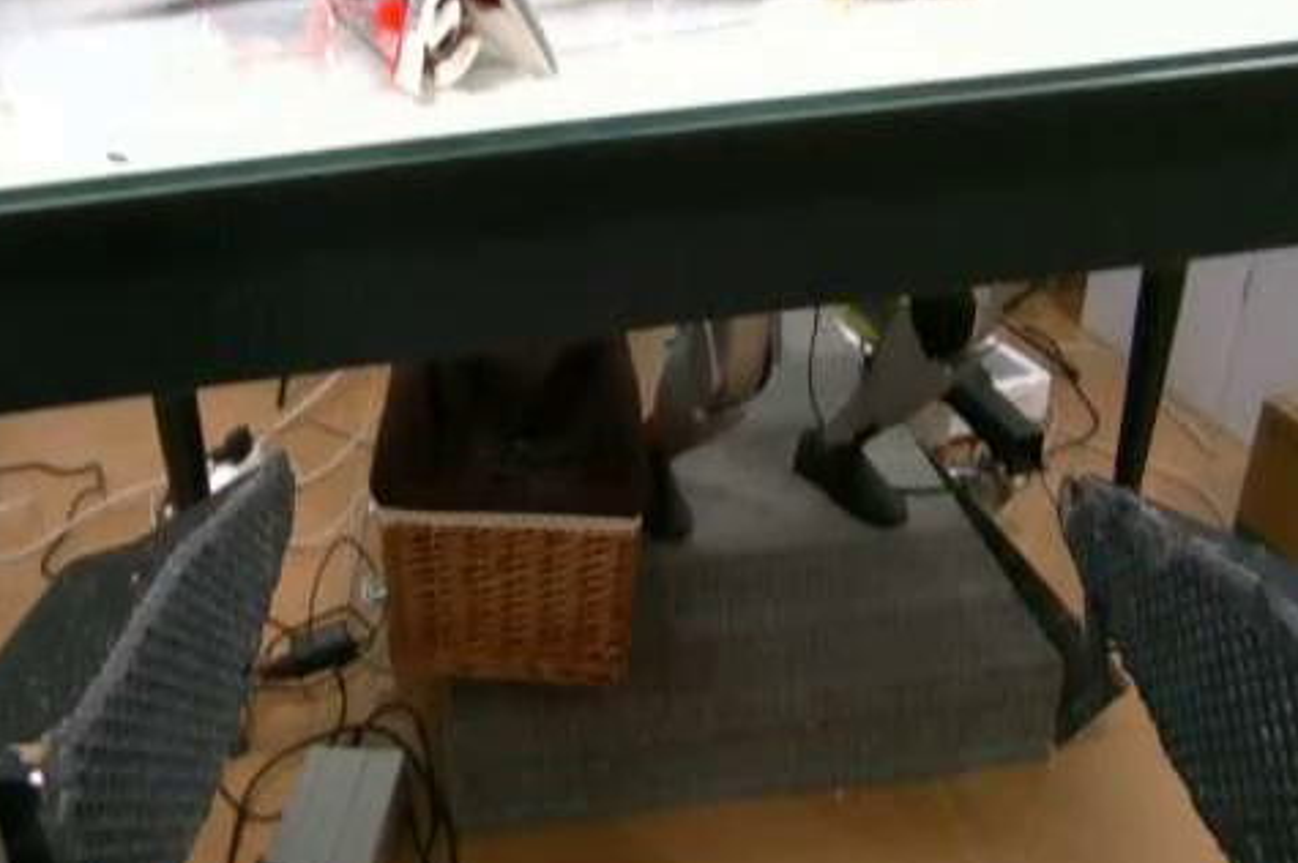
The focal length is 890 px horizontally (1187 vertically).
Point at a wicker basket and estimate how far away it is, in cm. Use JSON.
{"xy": [498, 596], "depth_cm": 103.7}
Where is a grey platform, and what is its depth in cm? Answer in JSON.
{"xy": [815, 651], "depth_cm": 111.3}
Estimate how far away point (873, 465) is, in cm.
136.1
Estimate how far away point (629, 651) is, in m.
1.128
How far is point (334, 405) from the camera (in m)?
1.928
